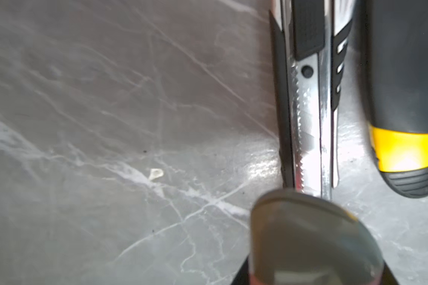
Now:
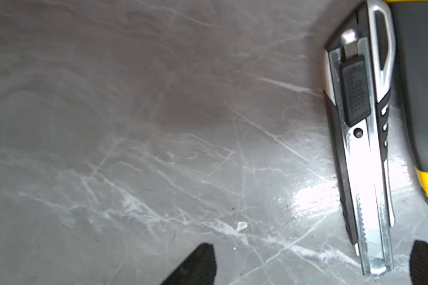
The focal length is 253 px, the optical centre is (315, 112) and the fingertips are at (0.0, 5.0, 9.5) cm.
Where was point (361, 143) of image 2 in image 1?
[309, 84]
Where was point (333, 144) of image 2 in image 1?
[275, 82]
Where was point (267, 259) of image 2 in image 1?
[187, 215]
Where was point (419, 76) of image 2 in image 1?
[387, 11]
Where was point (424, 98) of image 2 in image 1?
[389, 39]
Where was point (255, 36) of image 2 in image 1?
out of view
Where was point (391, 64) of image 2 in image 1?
out of view
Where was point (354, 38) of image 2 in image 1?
out of view
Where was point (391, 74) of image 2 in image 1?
[354, 3]
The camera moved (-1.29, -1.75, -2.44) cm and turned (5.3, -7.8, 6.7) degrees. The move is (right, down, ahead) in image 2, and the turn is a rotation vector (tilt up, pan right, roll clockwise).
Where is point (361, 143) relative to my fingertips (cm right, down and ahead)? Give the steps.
In image 1: (309, 84)
Lens distortion: small, but non-square pixels can throw off triangulation
Estimated depth ≈ 13.8 cm
Right of the camera = (x − centre x) × depth ÷ focal length = (361 − 315) × 13.8 ÷ 253 = 2.5 cm
Down from the camera = (y − centre y) × depth ÷ focal length = (143 − 112) × 13.8 ÷ 253 = 1.7 cm
From the fingertips = (right, down, depth) − fingertips = (2.5, 1.7, 13.8) − (0.0, 5.0, 9.5) = (2.5, -3.3, 4.3) cm
Between the fingers? no
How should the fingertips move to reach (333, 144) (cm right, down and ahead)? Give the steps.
In image 1: (275, 82)
Lens distortion: small, but non-square pixels can throw off triangulation
Estimated depth ≈ 14.3 cm
Right of the camera = (x − centre x) × depth ÷ focal length = (333 − 315) × 14.3 ÷ 253 = 1.0 cm
Down from the camera = (y − centre y) × depth ÷ focal length = (144 − 112) × 14.3 ÷ 253 = 1.8 cm
From the fingertips = (right, down, depth) − fingertips = (1.0, 1.8, 14.3) − (0.0, 5.0, 9.5) = (1.0, -3.2, 4.8) cm
Between the fingers? no
